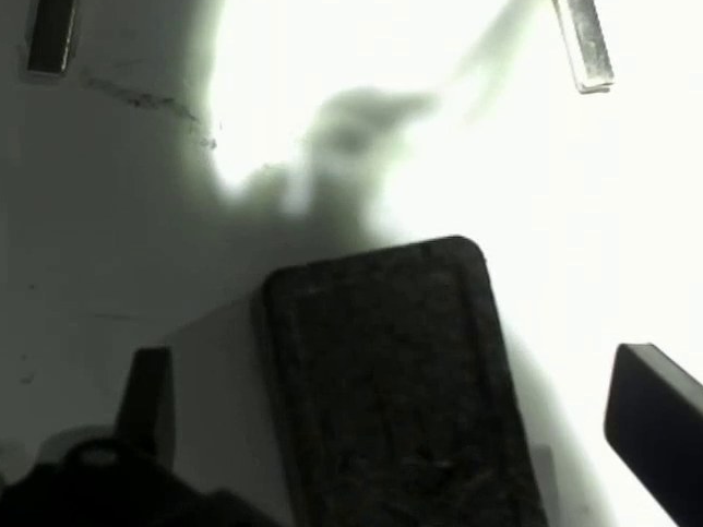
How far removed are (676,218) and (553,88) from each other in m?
0.04

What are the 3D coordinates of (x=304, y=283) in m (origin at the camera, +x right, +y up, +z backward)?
(-0.011, -0.004, -0.174)

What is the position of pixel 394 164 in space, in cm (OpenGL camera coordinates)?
(1.1, 2.5, -20.9)

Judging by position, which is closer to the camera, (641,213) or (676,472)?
(676,472)

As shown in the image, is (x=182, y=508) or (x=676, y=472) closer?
(x=182, y=508)

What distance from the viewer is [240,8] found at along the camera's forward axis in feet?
0.70

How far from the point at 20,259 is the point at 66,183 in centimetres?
2.2

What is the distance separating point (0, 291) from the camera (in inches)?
7.41

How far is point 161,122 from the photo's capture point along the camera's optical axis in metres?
0.20

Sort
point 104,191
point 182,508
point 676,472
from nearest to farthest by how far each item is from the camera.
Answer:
point 182,508, point 676,472, point 104,191

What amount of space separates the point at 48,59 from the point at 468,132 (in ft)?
0.36

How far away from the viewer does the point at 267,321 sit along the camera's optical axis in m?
0.19

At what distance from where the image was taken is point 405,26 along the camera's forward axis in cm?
21.8

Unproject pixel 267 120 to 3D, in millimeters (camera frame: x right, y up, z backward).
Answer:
(-22, 37, -207)

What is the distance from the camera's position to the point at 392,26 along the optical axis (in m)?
0.22

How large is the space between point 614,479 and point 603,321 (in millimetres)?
38

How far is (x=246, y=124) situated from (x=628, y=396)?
0.11 metres

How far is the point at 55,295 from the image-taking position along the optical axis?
0.19 meters

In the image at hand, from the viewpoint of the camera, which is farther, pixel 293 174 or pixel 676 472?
pixel 293 174

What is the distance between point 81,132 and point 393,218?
0.272ft

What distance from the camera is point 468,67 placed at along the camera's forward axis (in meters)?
0.22

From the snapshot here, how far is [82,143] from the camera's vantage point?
20.0 centimetres

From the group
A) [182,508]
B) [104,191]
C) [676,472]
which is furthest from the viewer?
[104,191]
